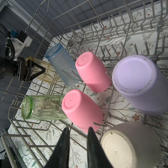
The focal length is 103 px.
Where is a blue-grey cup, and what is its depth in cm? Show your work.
Position in the image: (62, 65)
Edges: (51, 46), (76, 83)
Apparent size = √((76 − 51)² + (83 − 46)²) = 45 px
Physical size ≈ 15.2 cm
Depth = focal length × physical size ÷ apparent size = 103 × 15.2 ÷ 45 = 34.8 cm
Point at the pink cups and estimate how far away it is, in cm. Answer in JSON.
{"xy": [81, 109], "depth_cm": 23.2}
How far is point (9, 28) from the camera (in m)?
0.711
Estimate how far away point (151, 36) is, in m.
0.338
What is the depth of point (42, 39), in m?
0.898
